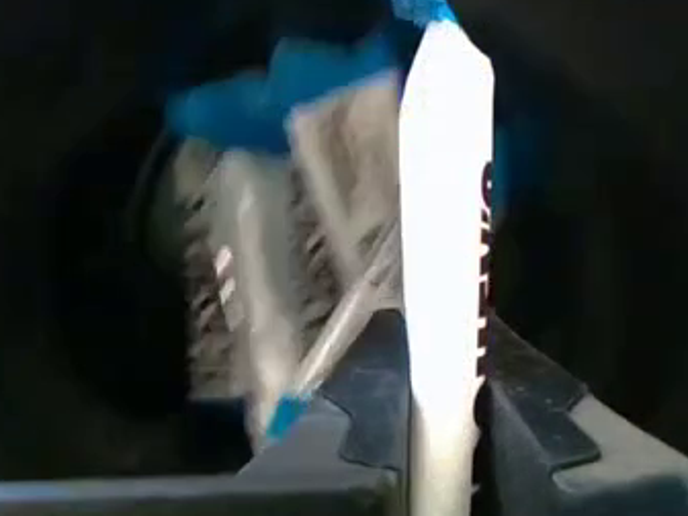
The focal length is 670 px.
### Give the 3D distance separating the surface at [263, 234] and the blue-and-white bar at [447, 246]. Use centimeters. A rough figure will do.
11 centimeters.

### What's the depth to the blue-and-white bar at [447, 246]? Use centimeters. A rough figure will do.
7 centimeters.

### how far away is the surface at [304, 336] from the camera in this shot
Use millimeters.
175 millimeters.

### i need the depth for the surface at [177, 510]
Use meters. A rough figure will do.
0.04 meters.

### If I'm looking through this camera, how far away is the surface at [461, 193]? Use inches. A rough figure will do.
3 inches.

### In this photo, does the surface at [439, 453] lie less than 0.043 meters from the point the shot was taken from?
No.

